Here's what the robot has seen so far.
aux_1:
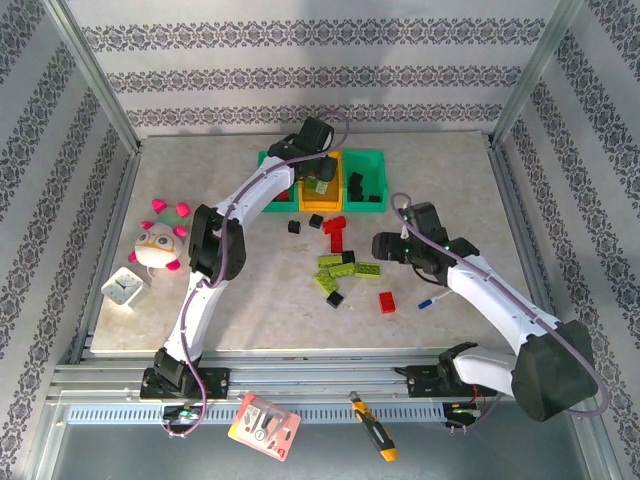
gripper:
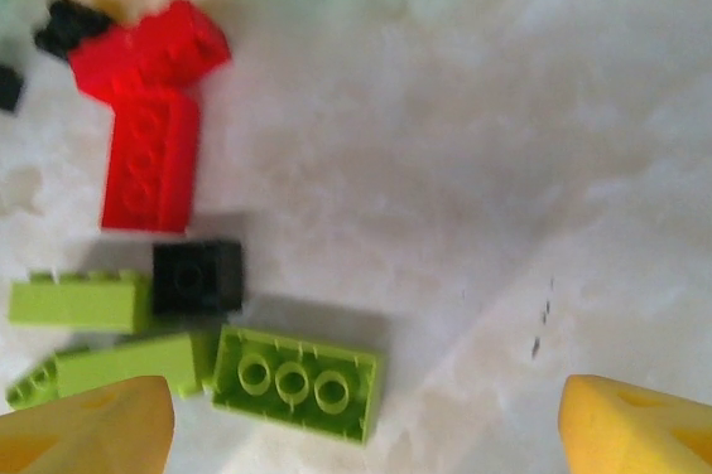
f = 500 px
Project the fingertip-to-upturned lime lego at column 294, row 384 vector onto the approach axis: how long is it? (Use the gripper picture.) The approach-axis offset between the TCP and the upturned lime lego at column 294, row 384 is 7.6 cm.
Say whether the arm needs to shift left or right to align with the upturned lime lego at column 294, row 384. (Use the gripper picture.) To reach the upturned lime lego at column 294, row 384, the hand has to go left.
